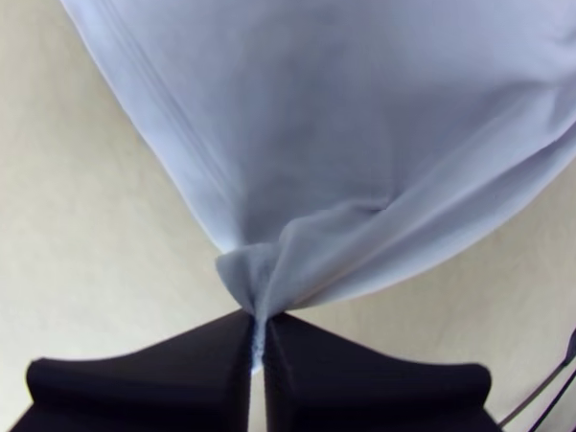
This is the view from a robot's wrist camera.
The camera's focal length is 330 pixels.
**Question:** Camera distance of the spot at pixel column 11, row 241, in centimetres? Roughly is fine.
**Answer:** 11

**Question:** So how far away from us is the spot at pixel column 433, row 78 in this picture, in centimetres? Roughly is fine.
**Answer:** 14

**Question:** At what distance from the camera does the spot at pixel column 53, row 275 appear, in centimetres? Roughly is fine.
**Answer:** 12

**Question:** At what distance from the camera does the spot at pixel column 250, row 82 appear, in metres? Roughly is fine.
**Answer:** 0.12

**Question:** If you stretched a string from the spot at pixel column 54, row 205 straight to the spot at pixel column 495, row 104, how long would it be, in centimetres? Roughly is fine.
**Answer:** 22

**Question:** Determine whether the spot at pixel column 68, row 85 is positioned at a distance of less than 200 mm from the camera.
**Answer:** yep

